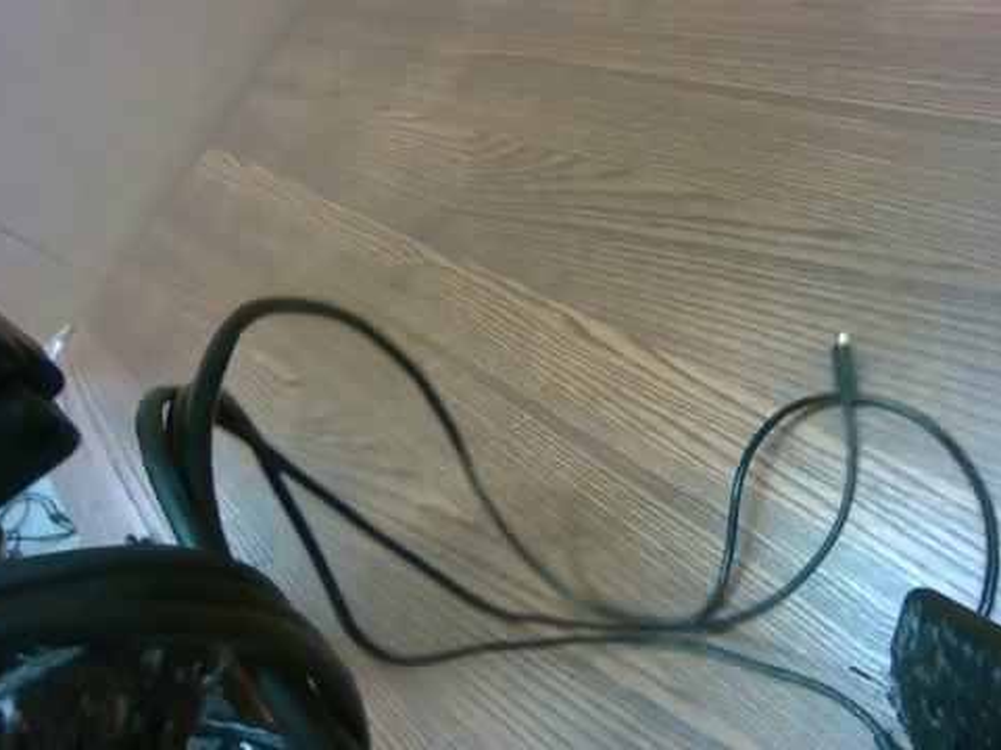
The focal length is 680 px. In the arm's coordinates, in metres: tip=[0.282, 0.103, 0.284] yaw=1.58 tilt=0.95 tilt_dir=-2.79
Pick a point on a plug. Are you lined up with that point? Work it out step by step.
Plug: pixel (843, 348)
Spot straight below the gripper: (824, 674)
Error right in the picture ≈ 0.037 m
Error up in the picture ≈ 0.174 m
Picture right, in the arm's axes = (cos(yaw), sin(yaw)) = (cos(1.58), sin(1.58)) = (-0.009, 1.000)
Picture up, in the arm's axes = (-sin(yaw), cos(yaw)) = (-1.000, -0.009)
Move = error right × picture right + error up × picture up = 0.037 × (-0.009, 1.000) + 0.174 × (-1.000, -0.009) = (-0.174, 0.035) m
Target = tip + move = (0.282, 0.103) + (-0.174, 0.035) = (0.108, 0.138) m
Length of the move = √((-0.174)² + 0.035²) = 0.177 m
Lined up (within 0.02 m)? 0.177 ≥ 0.02, so no
